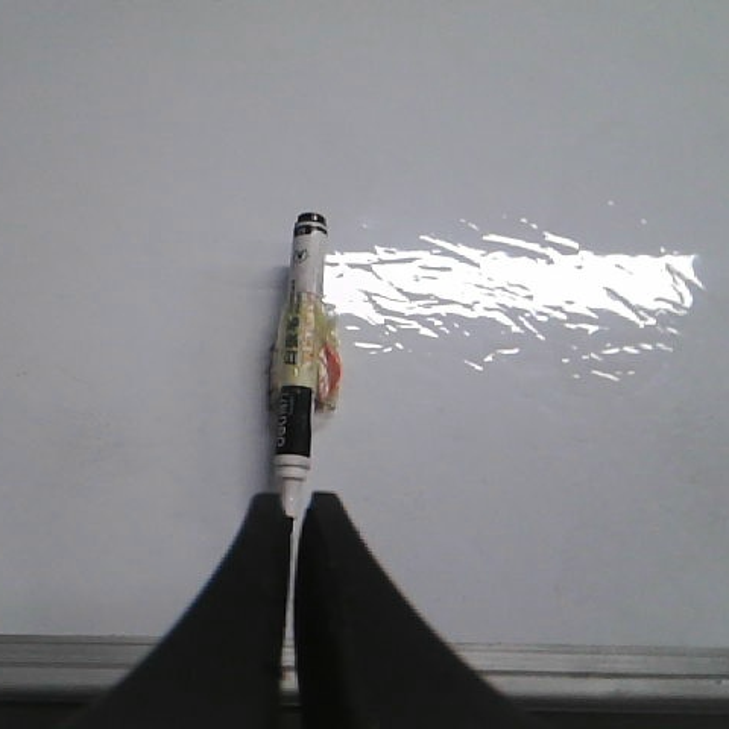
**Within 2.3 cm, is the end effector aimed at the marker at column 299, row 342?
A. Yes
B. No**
B

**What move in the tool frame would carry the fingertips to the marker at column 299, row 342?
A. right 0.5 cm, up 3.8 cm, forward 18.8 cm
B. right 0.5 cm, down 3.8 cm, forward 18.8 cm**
B

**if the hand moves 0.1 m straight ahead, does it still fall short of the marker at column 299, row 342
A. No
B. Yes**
B

